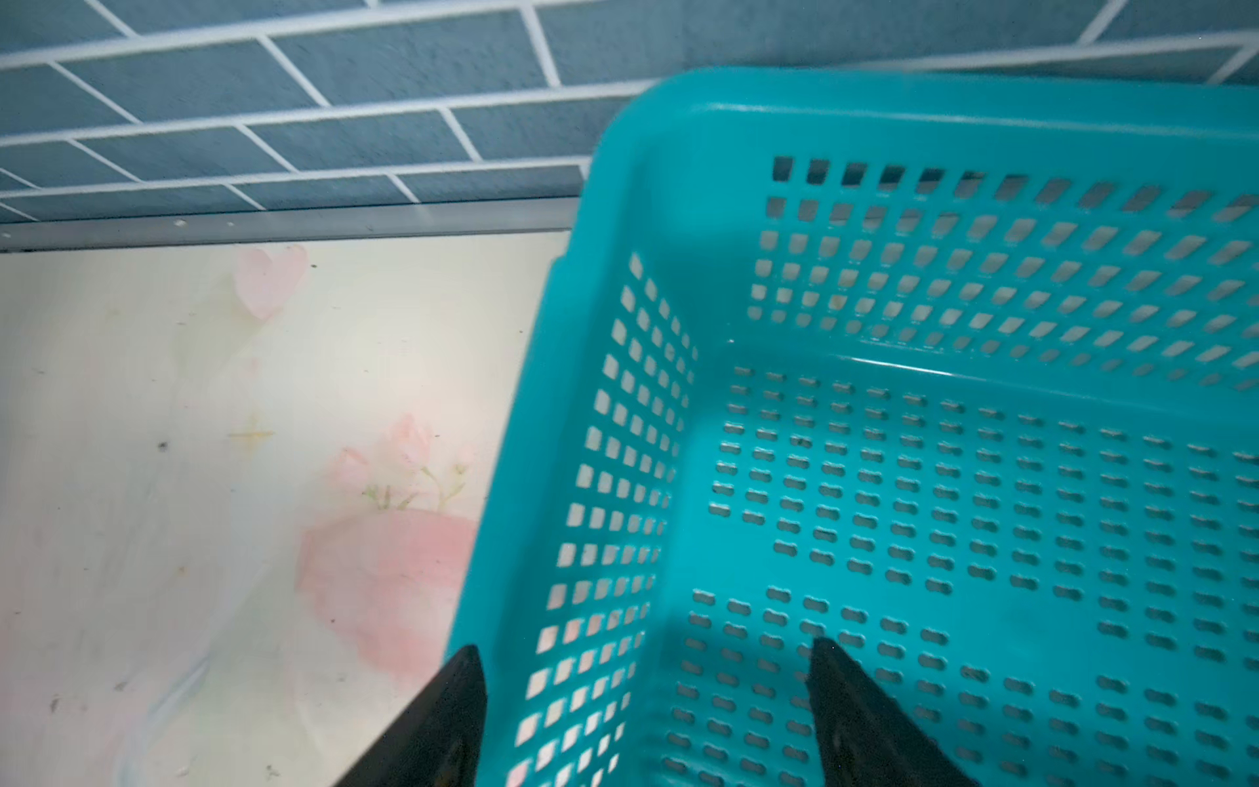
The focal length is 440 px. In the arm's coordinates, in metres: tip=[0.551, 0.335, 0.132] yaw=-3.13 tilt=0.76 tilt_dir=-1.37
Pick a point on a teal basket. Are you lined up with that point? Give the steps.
Teal basket: at (885, 416)
Spot straight below the gripper: (679, 600)
Offset right in the picture: about 0.095 m
Offset up in the picture: about 0.075 m
Picture right, in the arm's axes = (cos(yaw), sin(yaw)) = (cos(-3.13), sin(-3.13)) = (-1.000, -0.012)
Picture up, in the arm's axes = (-sin(yaw), cos(yaw)) = (0.012, -1.000)
Move = offset right * picture right + offset up * picture up = 0.095 * (-1.000, -0.012) + 0.075 * (0.012, -1.000) = (-0.094, -0.076) m
Goal = tip + move = (0.551, 0.335) + (-0.094, -0.076) = (0.457, 0.259) m
Distance to move = sqrt((-0.094)^2 + (-0.076)^2) = 0.121 m
Lined up (within 0.02 m)? 0.121 >= 0.02, so no
